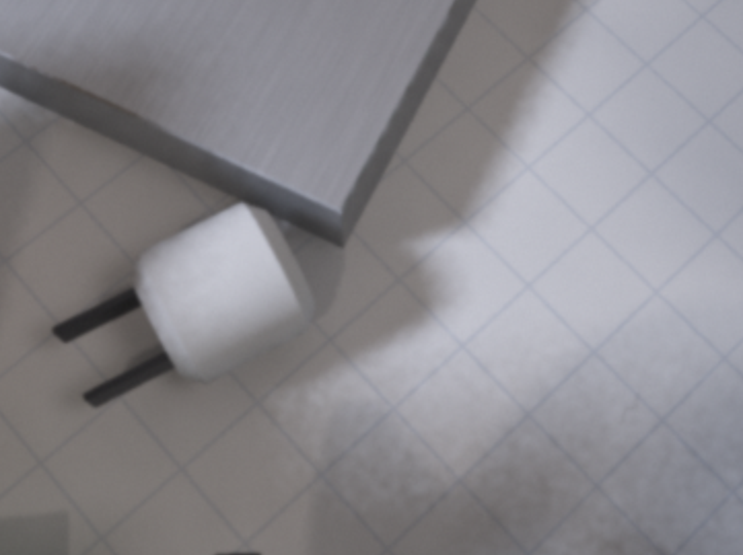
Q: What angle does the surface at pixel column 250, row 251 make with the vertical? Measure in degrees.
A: 89
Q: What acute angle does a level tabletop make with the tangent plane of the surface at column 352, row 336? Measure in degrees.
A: 0
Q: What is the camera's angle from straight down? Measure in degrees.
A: 18
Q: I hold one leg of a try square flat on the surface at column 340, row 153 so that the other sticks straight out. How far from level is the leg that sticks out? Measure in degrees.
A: 90
